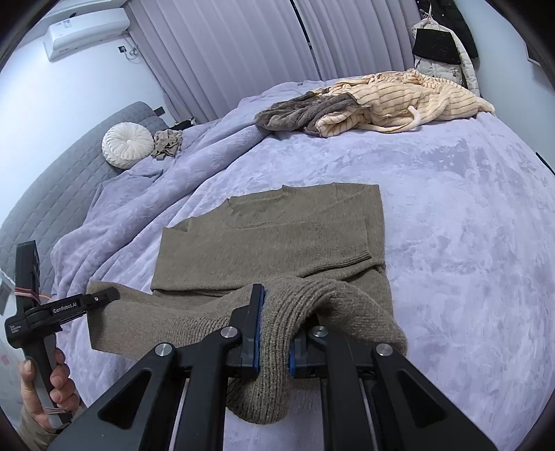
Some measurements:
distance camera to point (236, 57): 127.4 cm
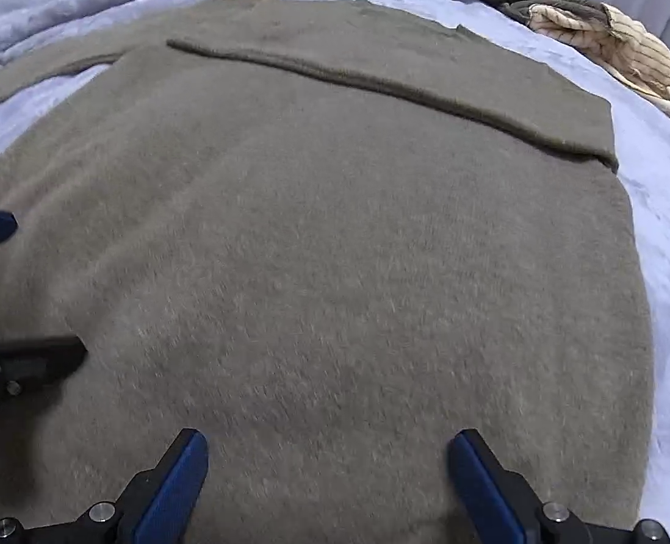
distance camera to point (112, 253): 14.5 cm
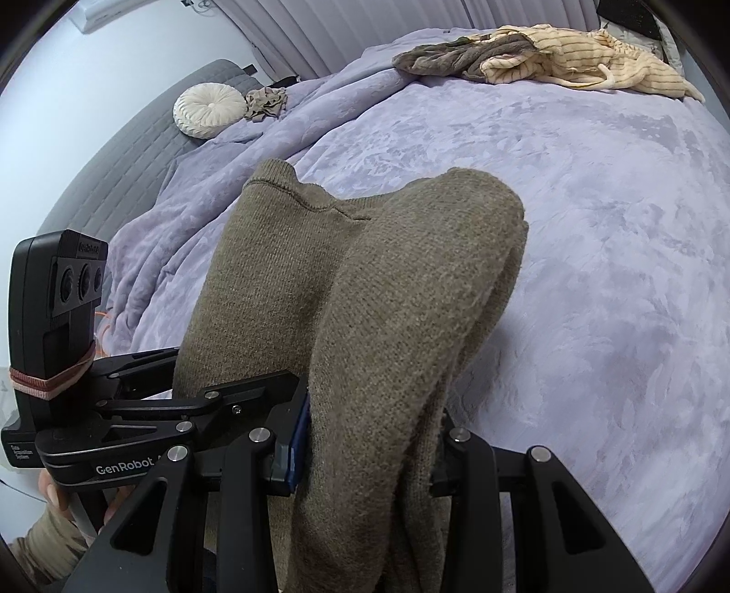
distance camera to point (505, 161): 26.8 cm
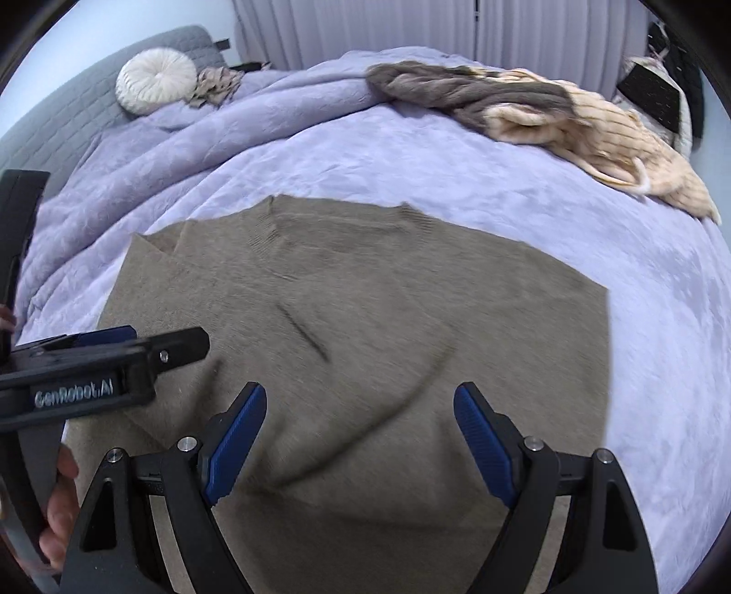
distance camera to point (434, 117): 36.6 cm
